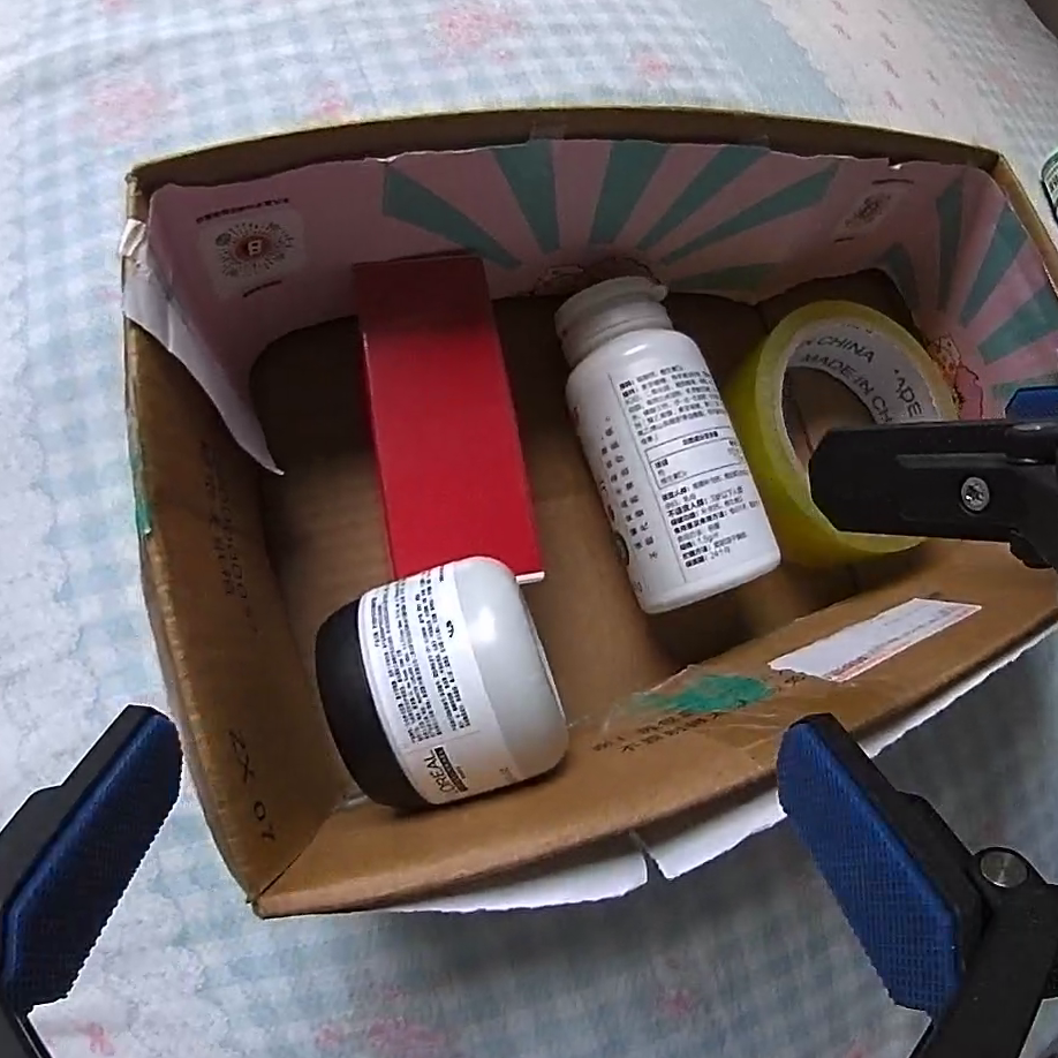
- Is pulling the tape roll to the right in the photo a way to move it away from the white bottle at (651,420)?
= yes
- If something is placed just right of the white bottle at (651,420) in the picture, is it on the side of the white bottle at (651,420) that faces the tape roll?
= yes
